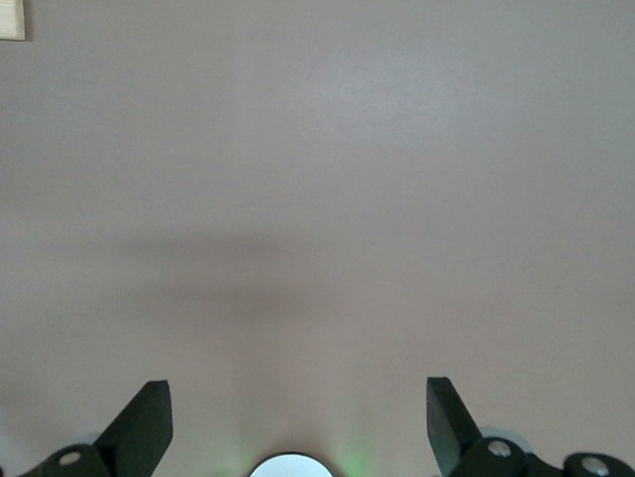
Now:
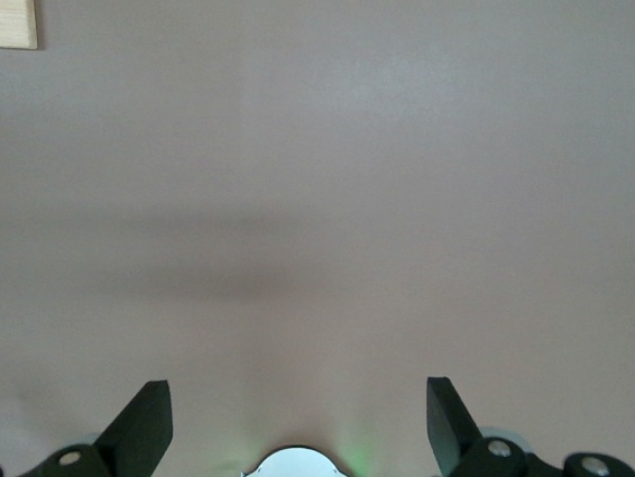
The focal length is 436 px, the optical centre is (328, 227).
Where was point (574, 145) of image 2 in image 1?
[573, 138]
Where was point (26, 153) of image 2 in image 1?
[12, 146]
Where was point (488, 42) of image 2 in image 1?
[484, 34]
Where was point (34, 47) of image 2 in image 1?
[21, 38]
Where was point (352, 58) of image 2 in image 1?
[347, 50]
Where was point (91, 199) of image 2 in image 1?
[78, 194]
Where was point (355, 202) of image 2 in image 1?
[350, 197]
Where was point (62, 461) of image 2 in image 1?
on the gripper
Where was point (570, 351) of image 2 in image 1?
[572, 351]
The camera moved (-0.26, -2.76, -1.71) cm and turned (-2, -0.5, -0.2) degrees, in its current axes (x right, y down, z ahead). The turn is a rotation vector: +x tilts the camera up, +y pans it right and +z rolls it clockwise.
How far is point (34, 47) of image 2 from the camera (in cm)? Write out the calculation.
Match in image 1: (21, 38)
Lens distortion: small
With the camera's turn undone = (21, 38) rotated by (2, 0.5, 0.2) degrees = (23, 20)
Parallax in y = 20 - 47 = -27 px
Pixels from centre = 20 - 227 = -207 px
Depth = (focal length * move down - pixels from centre * move ahead) / parallax = (436 * (-2.76) - (-207) * (-1.71)) / (-27) = (-1203.36 - 353.97) / (-27) = -1557.33 / (-27) = 57.7 cm
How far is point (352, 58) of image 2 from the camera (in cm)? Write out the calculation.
Match in image 1: (347, 50)
Lens distortion: small
With the camera's turn undone = (347, 50) rotated by (2, 0.5, 0.2) degrees = (352, 32)
Parallax in y = 32 - 58 = -26 px
Pixels from centre = 32 - 227 = -195 px
Depth = (focal length * move down - pixels from centre * move ahead) / parallax = (436 * (-2.76) - (-195) * (-1.71)) / (-26) = (-1203.36 - 333.45) / (-26) = -1536.81 / (-26) = 59.1 cm
